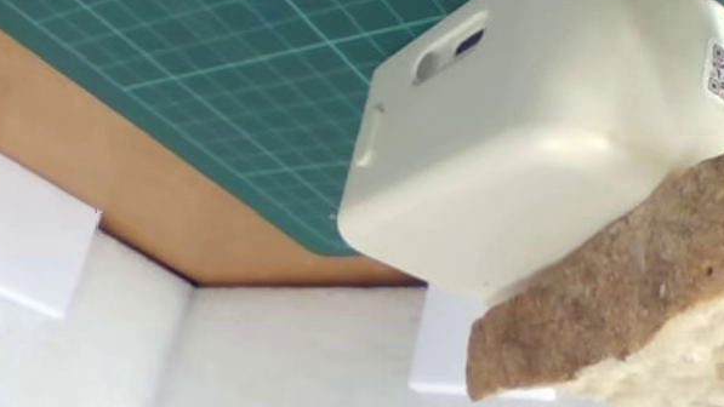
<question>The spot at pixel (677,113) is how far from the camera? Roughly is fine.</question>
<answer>9 inches.</answer>
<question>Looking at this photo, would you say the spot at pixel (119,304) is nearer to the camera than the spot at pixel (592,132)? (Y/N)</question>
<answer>N.</answer>
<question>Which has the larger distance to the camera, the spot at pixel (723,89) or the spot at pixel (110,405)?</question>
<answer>The spot at pixel (110,405).</answer>
